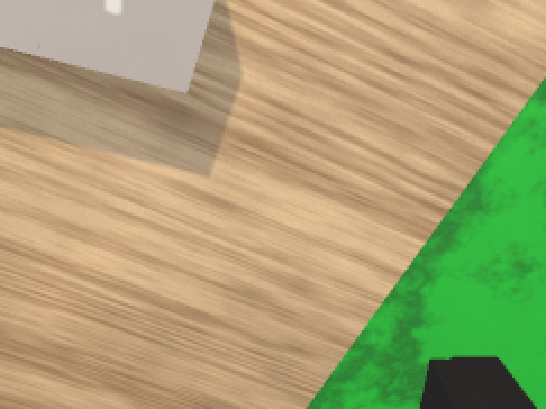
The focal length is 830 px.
Does the gap between the lens and point column 299, row 37 exceed 0.45 m? Write 1 for yes and 0 for no.
=> 0
depth check: point column 39, row 46 vs point column 398, row 142, which is farther
=> Point column 398, row 142
am i right that point column 59, row 50 is further from camera than point column 331, row 111
Write 1 for yes and 0 for no.
=> 0
How far away from the viewer does point column 205, row 360 sit?
=> Around 0.296 m
What is the direct line distance between point column 299, row 37 and point column 59, row 50?
=> Around 0.072 m
Give the 3D distance separating point column 39, row 46 and point column 331, row 111.
=> Around 0.092 m
